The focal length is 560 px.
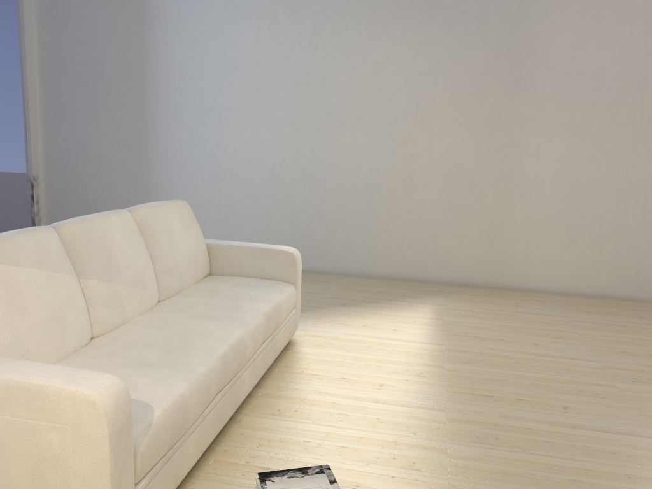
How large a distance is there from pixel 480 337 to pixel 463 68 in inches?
92.3

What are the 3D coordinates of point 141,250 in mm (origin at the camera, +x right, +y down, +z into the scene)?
(-912, 30, 2784)

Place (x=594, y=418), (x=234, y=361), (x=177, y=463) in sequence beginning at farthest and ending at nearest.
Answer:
1. (x=594, y=418)
2. (x=234, y=361)
3. (x=177, y=463)

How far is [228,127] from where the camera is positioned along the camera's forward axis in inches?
207

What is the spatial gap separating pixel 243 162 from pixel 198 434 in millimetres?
3522

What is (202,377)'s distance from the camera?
2101mm

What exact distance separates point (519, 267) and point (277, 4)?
10.3 feet

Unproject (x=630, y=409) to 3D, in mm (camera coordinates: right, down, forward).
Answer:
(1492, 808, 2772)

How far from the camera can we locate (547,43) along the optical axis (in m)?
4.60

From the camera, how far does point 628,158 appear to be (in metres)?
4.63

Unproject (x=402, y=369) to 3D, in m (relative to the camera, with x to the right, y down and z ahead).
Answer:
(0.42, 0.69, 3.13)

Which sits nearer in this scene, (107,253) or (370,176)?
(107,253)

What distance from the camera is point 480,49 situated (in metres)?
4.71

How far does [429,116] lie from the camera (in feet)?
16.0

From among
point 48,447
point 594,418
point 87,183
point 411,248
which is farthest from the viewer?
point 87,183

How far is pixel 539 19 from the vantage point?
180 inches

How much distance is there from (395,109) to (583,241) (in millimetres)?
1967

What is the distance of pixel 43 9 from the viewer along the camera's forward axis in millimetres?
5412

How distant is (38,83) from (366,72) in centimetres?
325

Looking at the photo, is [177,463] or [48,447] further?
[177,463]

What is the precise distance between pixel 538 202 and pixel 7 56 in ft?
16.3

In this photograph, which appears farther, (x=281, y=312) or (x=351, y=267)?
(x=351, y=267)

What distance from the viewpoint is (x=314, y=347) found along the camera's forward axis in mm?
3404
